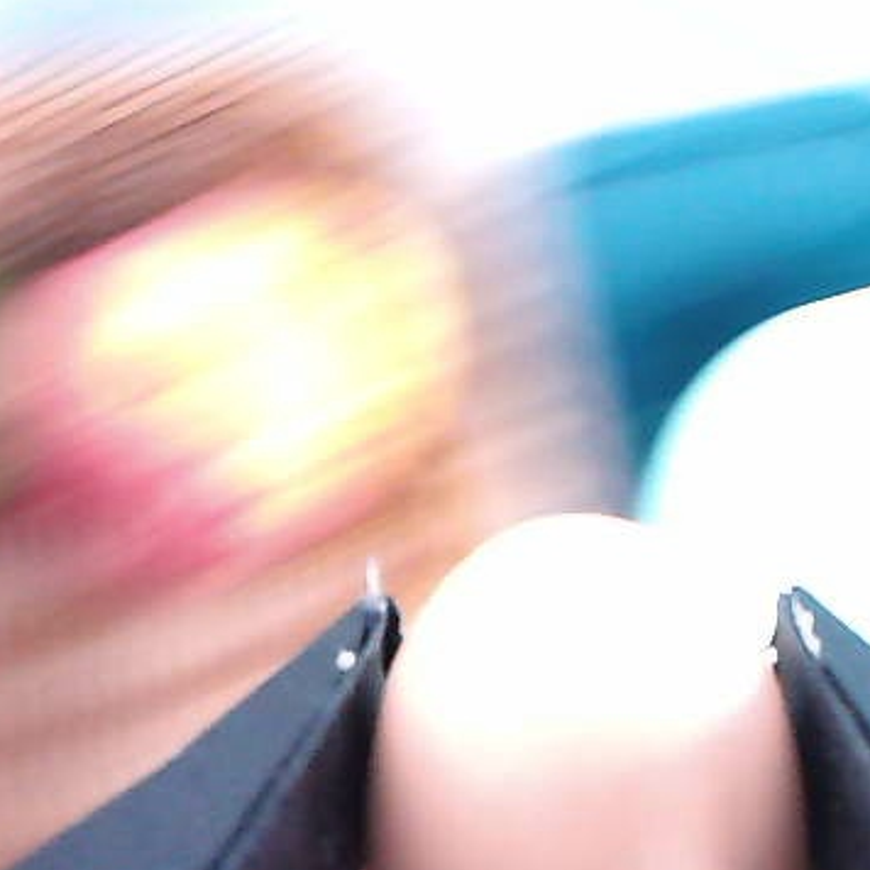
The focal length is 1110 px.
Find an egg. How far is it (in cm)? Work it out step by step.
Pixel: (587, 741)
Edges: (380, 731), (790, 731)
Apparent size = 790 - 380 = 410 px
Real size: about 3.9 cm
Depth = focal length * real size / apparent size = 1110 * 3.9 / 410 = 10.6 cm
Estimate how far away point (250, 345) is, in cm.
21.1
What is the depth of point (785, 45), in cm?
36.3
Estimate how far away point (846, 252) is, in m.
0.34
